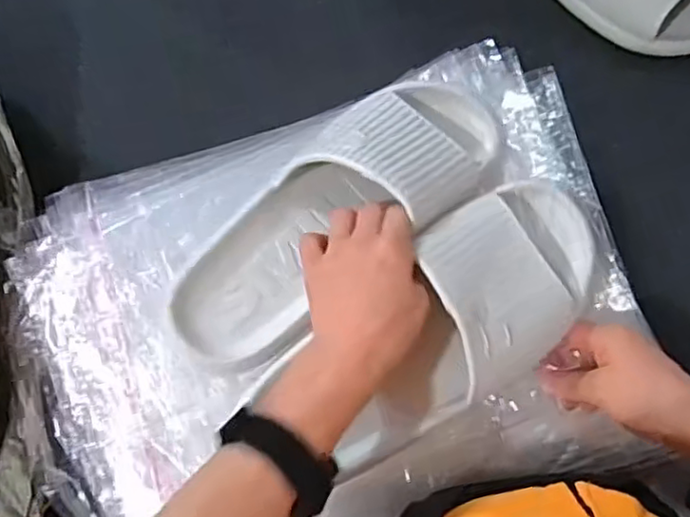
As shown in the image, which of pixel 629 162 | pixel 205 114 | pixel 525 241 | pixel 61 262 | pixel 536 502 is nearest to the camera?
pixel 536 502

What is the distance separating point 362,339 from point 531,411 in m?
0.184

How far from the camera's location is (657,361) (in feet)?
1.349

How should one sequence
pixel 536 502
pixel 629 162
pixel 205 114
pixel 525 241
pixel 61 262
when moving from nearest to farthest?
pixel 536 502 → pixel 525 241 → pixel 61 262 → pixel 205 114 → pixel 629 162

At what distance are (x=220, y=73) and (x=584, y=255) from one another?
355 millimetres

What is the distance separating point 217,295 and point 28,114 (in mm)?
222

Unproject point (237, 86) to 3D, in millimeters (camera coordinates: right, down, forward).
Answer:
(-99, -158, 597)

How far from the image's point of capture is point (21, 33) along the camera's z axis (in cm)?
53.0

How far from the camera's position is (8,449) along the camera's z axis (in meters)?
0.469

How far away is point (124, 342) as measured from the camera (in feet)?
1.590

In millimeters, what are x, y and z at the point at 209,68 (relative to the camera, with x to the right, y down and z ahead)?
(-124, -174, 594)

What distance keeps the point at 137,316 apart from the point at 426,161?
0.242 m

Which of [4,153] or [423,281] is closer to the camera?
[423,281]

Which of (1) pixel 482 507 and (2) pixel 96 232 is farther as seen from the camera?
(2) pixel 96 232

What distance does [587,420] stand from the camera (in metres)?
0.478

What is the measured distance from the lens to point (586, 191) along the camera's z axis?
0.494m

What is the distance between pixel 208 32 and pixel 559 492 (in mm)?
475

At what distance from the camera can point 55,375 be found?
0.480 meters

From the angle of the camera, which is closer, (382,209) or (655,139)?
(382,209)

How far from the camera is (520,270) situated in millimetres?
446

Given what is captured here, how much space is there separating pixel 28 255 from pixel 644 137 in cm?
57.1

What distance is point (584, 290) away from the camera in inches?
17.93

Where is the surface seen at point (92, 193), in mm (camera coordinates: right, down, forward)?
(-192, -50, 493)
